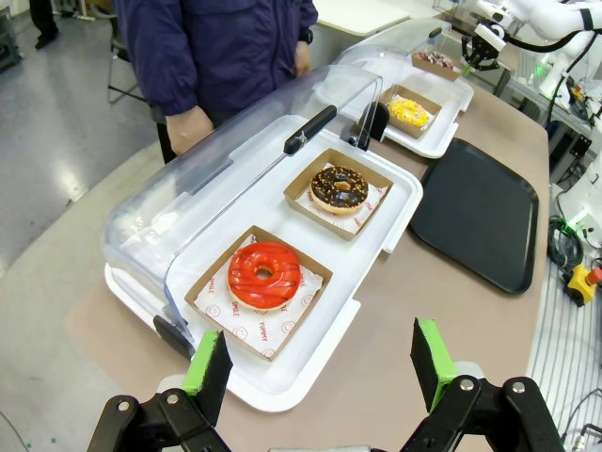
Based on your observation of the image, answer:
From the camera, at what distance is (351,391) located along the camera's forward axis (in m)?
0.393

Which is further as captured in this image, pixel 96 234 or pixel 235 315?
pixel 96 234

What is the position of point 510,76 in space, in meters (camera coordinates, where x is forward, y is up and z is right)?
(1.123, 0.698, 0.846)

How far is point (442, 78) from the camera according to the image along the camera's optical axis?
2.931 ft

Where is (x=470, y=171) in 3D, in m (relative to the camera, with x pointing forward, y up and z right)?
(0.671, 0.157, 0.355)

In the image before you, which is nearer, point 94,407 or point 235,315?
point 235,315

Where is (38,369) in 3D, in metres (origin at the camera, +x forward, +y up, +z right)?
(0.948, -0.484, -1.040)

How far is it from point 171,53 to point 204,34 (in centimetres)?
7.5

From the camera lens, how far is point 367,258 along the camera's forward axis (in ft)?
1.636

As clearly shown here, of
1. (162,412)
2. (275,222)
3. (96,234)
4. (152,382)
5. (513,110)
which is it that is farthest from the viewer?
(96,234)

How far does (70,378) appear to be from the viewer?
3.174 feet

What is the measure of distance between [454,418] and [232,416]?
13.39 inches

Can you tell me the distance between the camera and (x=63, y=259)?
121.5 centimetres

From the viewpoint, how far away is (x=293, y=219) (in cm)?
52.2

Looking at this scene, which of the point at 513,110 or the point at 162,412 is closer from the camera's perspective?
the point at 162,412

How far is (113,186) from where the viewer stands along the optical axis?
1466 millimetres

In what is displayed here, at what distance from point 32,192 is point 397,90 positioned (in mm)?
1783

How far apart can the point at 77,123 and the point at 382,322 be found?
213.4 cm

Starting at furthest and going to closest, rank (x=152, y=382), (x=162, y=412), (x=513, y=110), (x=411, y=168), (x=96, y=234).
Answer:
(x=96, y=234), (x=513, y=110), (x=411, y=168), (x=152, y=382), (x=162, y=412)

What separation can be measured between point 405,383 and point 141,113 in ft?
6.656

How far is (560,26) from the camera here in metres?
0.493

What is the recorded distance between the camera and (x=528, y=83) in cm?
111.7

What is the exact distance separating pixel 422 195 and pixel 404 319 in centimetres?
25.6
